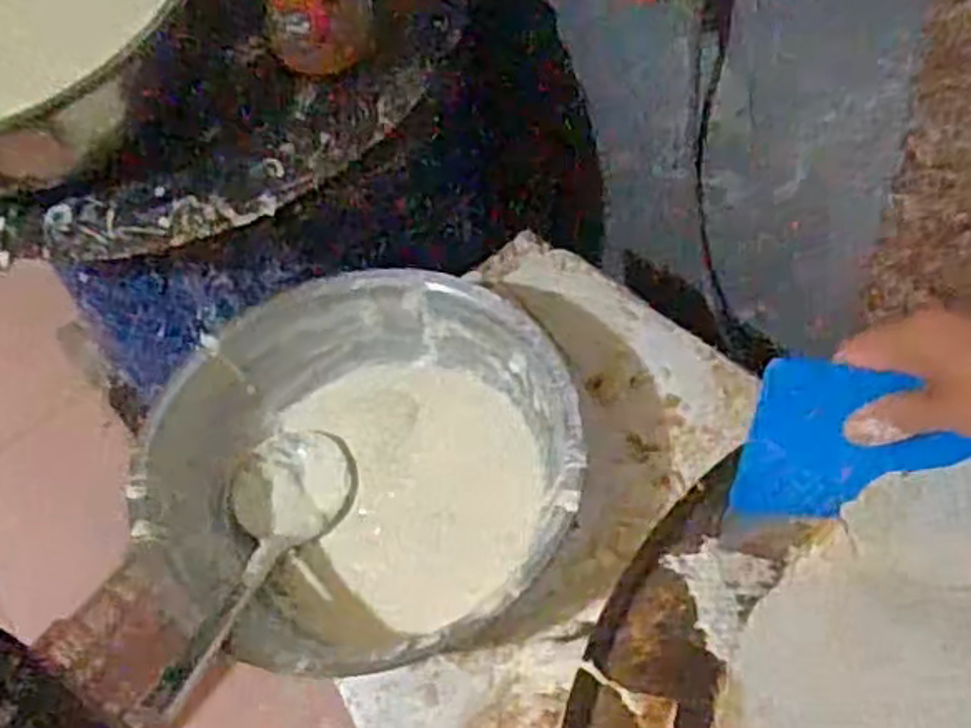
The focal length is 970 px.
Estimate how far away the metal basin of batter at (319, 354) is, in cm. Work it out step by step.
Edges: (128, 479), (585, 479)
True size ≈ 40.9 cm
Apparent size = 585 − 128 = 457 px
Distance = focal length × true size / apparent size = 970 × 40.9 / 457 = 86.8 cm
